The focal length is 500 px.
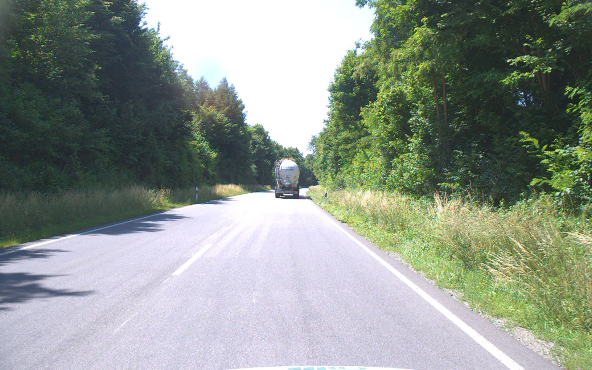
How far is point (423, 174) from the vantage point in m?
21.2

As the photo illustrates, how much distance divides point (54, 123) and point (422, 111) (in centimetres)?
1743

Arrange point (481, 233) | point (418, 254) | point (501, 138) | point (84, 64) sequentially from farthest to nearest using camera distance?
1. point (84, 64)
2. point (501, 138)
3. point (418, 254)
4. point (481, 233)

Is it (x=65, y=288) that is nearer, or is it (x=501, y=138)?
(x=65, y=288)

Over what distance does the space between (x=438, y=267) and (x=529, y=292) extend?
10.1ft

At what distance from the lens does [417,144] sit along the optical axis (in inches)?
923

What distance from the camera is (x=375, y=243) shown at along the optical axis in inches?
527

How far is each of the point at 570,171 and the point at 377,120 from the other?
861 inches

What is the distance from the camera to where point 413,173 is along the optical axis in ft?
78.5

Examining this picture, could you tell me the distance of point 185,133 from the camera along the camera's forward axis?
48.8m

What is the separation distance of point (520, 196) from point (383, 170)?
19.5m

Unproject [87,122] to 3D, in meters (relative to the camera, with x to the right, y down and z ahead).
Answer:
(-12.17, -3.24, 28.40)

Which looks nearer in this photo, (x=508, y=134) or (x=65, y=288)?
(x=65, y=288)

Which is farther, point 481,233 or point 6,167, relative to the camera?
point 6,167

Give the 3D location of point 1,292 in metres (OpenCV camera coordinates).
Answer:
(-4.12, 1.44, 6.84)

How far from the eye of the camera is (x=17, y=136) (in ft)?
66.1

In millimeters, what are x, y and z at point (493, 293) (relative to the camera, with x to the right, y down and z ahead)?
(2732, 1508, 7061)

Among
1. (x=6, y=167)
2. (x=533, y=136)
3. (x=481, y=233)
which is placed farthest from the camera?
(x=6, y=167)

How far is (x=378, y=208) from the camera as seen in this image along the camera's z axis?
17108 millimetres

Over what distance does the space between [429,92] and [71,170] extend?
18.9 m

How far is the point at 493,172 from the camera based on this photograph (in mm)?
16086

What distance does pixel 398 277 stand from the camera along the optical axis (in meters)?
8.36

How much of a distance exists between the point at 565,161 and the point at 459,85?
605cm
